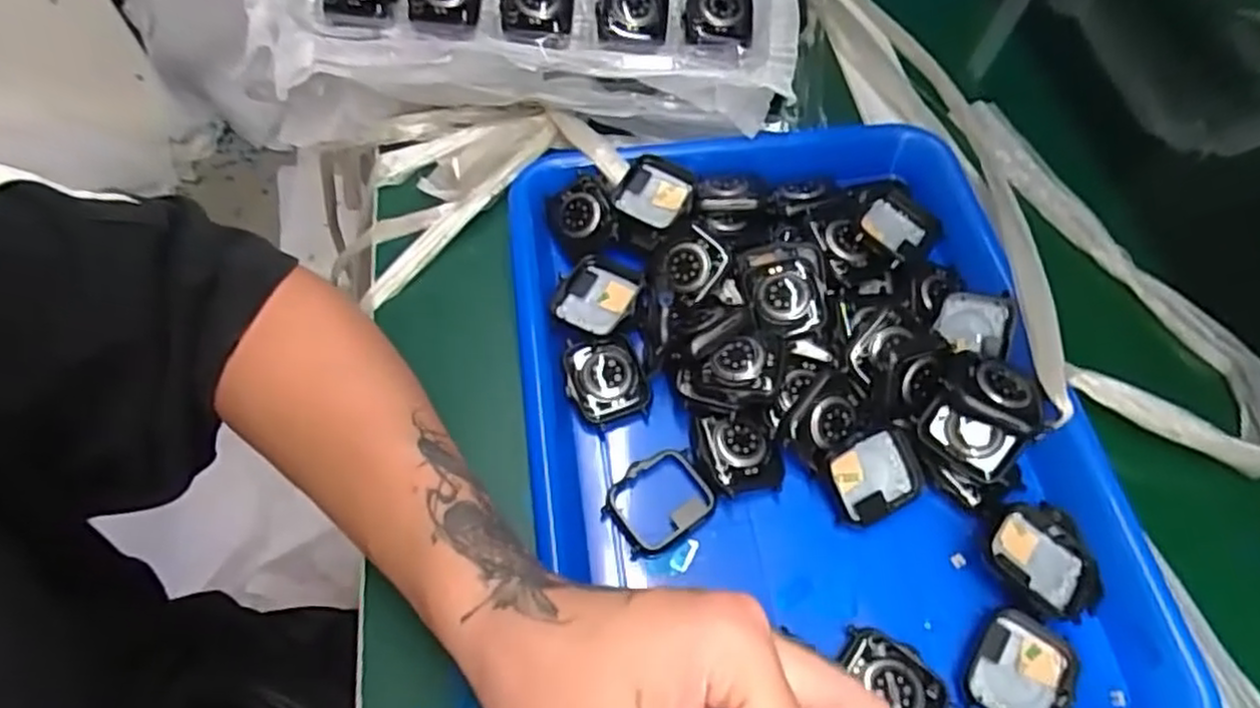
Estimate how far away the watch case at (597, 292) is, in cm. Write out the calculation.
Opposite edges: (558, 286), (634, 314)
Physical span ~ 4.1 cm
Span in the image = sqrt((634 - 558)**2 + (314 - 286)**2) = 81 px
Focal length ~ 730 px
Depth = focal length * physical span / span in the image = 730 * 4.1 / 81 = 37.0 cm
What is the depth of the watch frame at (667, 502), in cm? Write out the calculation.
Opposite edges: (618, 529), (698, 471)
Physical span ~ 4.5 cm
Span in the image = sqrt((698 - 618)**2 + (529 - 471)**2) = 99 px
Depth = focal length * physical span / span in the image = 730 * 4.5 / 99 = 33.2 cm
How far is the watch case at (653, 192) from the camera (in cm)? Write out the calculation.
Opposite edges: (625, 174), (688, 208)
Physical span ~ 3.9 cm
Span in the image = sqrt((688 - 625)**2 + (208 - 174)**2) = 72 px
Depth = focal length * physical span / span in the image = 730 * 3.9 / 72 = 39.5 cm
